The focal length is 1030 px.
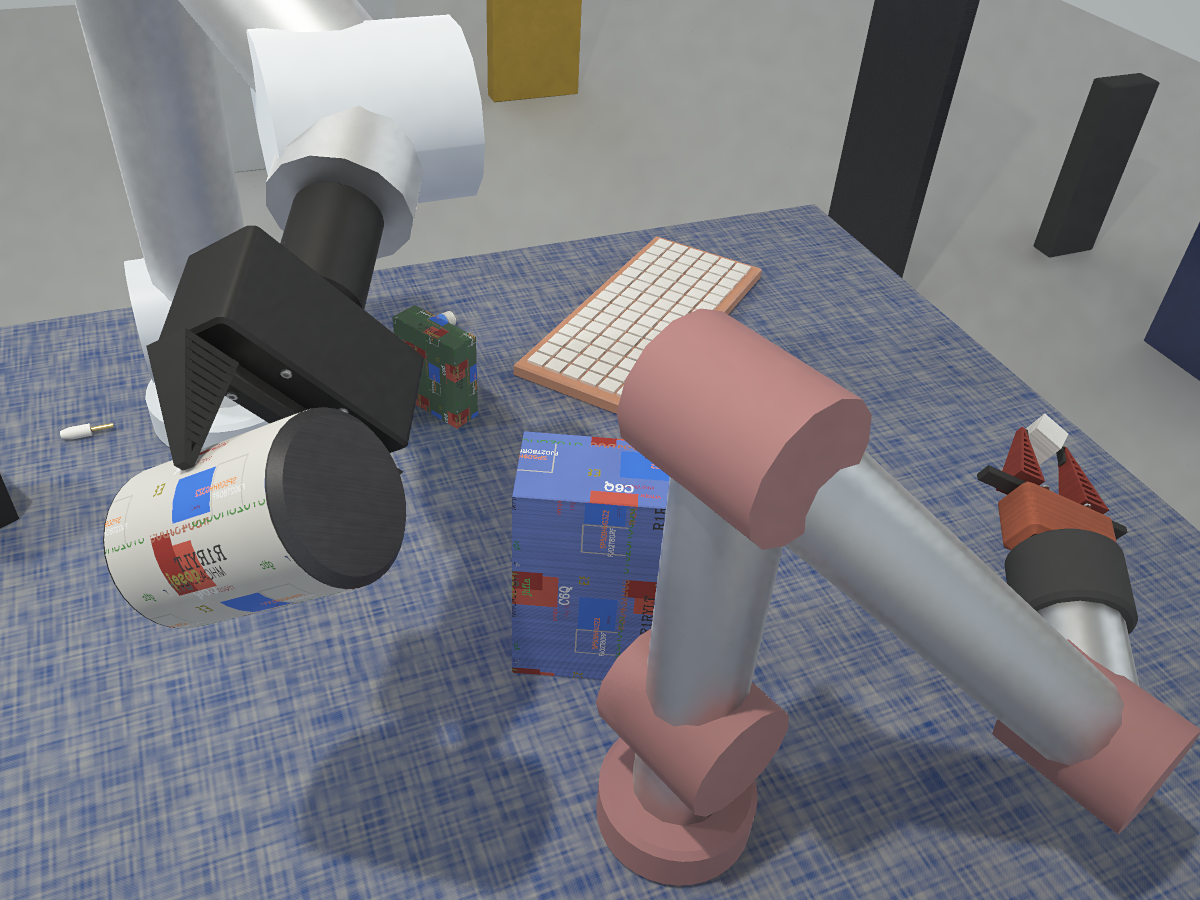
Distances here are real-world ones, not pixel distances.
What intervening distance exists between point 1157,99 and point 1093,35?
0.802m

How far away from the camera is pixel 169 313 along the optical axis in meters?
0.449

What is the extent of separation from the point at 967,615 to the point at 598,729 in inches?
11.25

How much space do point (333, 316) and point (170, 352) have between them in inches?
3.08

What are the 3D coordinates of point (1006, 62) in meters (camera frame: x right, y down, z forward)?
(1.800, -1.716, 4.565)

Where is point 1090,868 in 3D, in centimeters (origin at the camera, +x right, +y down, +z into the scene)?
(29.6, 25.3, 62.3)

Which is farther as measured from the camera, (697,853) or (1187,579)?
(1187,579)

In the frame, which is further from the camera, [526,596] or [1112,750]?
[526,596]

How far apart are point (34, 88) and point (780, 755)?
13.382 feet

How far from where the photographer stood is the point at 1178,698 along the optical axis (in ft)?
2.378

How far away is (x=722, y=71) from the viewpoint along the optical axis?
14.059 ft

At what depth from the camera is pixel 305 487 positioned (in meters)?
0.392

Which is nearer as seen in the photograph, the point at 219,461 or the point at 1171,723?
the point at 219,461

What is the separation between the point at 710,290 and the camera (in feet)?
3.562

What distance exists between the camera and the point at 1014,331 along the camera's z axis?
286.0 centimetres

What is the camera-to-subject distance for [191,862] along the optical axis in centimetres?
59.5

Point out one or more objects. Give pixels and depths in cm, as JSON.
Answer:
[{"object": "box", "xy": [442, 365], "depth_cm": 87.5}, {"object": "keyboard", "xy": [632, 319], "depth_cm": 102.9}]

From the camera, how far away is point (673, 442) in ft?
1.371
